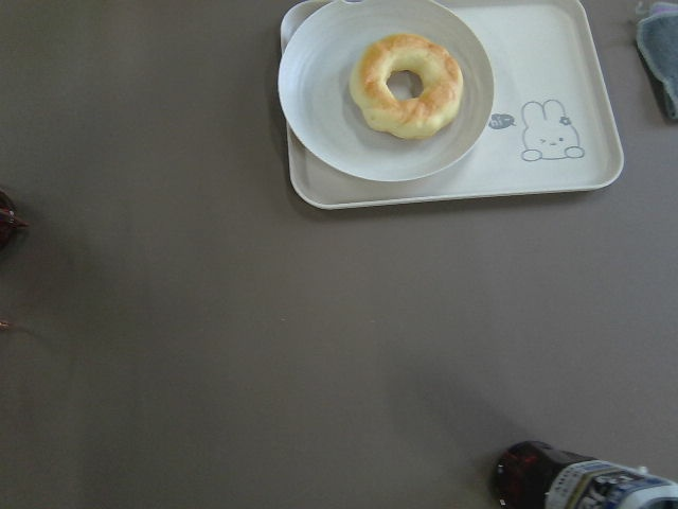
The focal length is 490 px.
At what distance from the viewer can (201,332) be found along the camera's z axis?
1.396ft

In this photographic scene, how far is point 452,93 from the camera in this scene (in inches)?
17.69

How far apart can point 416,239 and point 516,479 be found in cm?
20.8

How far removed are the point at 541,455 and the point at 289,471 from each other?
194mm

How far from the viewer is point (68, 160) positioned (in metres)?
0.464

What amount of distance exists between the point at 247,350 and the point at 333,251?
114 millimetres

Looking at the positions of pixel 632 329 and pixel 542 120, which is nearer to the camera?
pixel 632 329

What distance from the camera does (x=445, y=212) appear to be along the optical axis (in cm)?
45.3

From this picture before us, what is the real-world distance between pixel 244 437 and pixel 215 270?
0.471ft

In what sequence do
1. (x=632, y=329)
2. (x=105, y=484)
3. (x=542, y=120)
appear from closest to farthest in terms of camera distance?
(x=105, y=484), (x=632, y=329), (x=542, y=120)

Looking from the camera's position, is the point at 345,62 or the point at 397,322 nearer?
the point at 397,322

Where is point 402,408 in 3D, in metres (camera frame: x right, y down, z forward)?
(0.052, 0.126, 0.410)

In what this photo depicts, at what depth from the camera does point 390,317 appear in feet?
1.407

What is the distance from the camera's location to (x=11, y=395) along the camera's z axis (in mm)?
413

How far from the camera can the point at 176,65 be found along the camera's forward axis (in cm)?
49.0

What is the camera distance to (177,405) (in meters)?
0.411

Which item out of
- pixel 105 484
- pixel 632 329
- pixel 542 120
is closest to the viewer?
pixel 105 484

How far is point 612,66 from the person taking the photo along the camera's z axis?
492 millimetres

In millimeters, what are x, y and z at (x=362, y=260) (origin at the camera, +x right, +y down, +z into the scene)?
(21, 3, 442)

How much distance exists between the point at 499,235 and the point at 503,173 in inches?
2.39

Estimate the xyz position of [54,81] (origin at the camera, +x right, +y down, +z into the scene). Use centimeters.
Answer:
(-28.1, -17.4, 48.5)

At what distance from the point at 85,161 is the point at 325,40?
0.846 ft

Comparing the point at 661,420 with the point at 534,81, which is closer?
the point at 661,420
